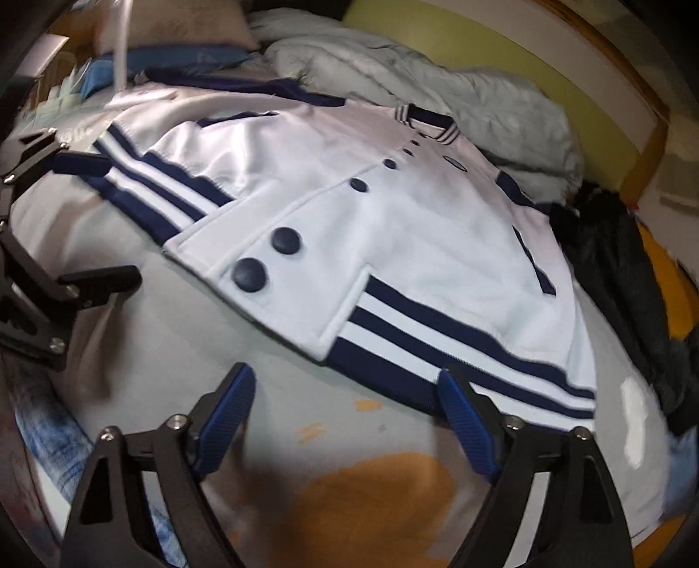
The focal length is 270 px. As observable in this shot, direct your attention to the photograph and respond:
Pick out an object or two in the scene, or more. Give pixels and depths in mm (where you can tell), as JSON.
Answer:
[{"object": "white sock", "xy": [634, 420]}, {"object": "grey sheet", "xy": [259, 336], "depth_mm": 111}, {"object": "jacket", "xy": [393, 227], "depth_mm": 182}]

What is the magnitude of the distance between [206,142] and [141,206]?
11.2 centimetres

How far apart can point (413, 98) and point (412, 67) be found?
7.35 inches

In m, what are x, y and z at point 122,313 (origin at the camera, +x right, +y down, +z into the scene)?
(-0.108, 0.010, 0.093)

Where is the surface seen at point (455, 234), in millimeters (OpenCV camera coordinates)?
(91, -50, 210)

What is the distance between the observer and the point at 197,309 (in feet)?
0.350

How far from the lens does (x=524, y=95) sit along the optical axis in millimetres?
467

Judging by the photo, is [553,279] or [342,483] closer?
[342,483]

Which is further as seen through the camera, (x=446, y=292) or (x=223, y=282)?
(x=446, y=292)

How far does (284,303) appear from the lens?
0.385 ft

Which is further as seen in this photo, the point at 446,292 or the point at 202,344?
the point at 446,292

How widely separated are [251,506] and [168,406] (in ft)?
0.164

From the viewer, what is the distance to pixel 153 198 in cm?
13.1

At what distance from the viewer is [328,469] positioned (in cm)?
8.4

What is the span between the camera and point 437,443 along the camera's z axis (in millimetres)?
101

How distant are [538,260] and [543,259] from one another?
0.010 metres

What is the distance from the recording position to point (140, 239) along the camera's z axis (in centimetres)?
11.7

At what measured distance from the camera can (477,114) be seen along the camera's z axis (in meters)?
0.546
